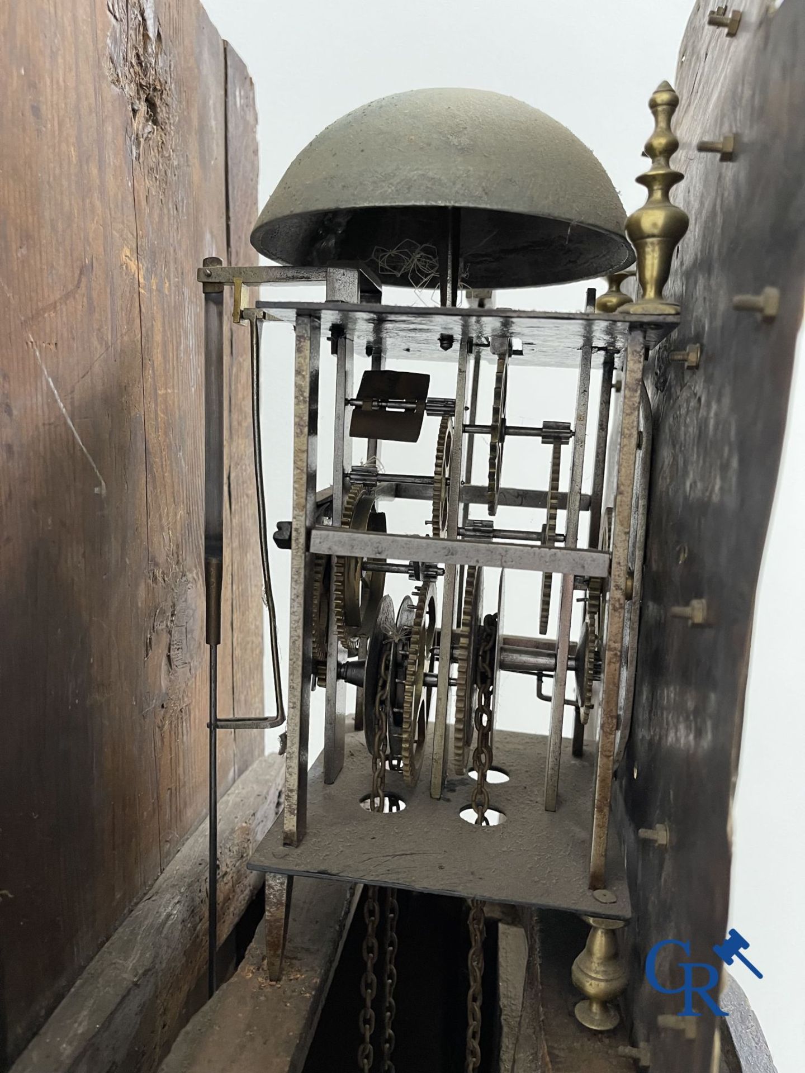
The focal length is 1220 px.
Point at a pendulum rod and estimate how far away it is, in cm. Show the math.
Pixel: (214, 574)
Edges: (209, 992), (214, 257)
Apparent span = √((214 - 209)² + (992 - 257)²) = 735 px
True span ≈ 33.1 cm
Depth = focal length × true span / apparent span = 1220 × 33.1 / 735 = 54.9 cm
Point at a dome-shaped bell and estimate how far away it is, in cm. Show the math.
Pixel: (438, 173)
Edges: (277, 186), (621, 205)
Apparent span = √((621 - 277)² + (205 - 186)²) = 345 px
True span ≈ 13.5 cm
Depth = focal length × true span / apparent span = 1220 × 13.5 / 345 = 47.7 cm
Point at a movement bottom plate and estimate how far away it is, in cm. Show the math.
Pixel: (452, 840)
Edges: (271, 827), (616, 840)
Apparent span = √((616 - 271)² + (840 - 827)²) = 345 px
True span ≈ 14.7 cm
Depth = focal length × true span / apparent span = 1220 × 14.7 / 345 = 52.0 cm
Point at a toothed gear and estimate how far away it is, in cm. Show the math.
Pixel: (416, 683)
Edges: (408, 786), (427, 582)
Apparent span = √((427 - 408)² + (786 - 582)²) = 205 px
True span ≈ 8.9 cm
Depth = focal length × true span / apparent span = 1220 × 8.9 / 205 = 53.0 cm
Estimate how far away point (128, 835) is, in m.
0.568
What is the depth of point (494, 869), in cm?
49.9
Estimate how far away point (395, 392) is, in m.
0.531
